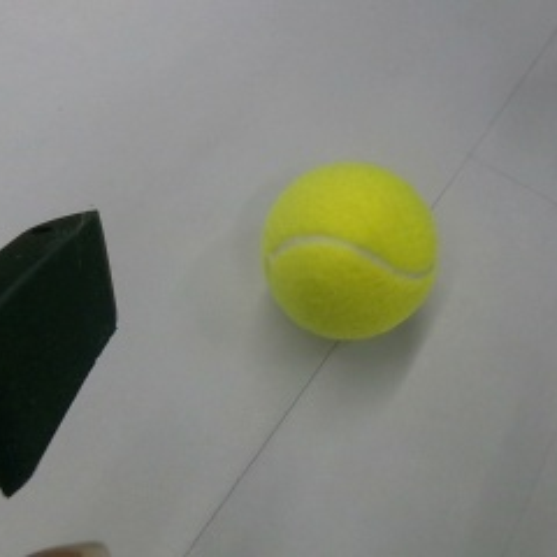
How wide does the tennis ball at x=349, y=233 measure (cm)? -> In reality, the tennis ball at x=349, y=233 is 6.1 cm wide.
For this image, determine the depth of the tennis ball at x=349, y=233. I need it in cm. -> The estimated depth of the tennis ball at x=349, y=233 from the camera is 16.2 cm.
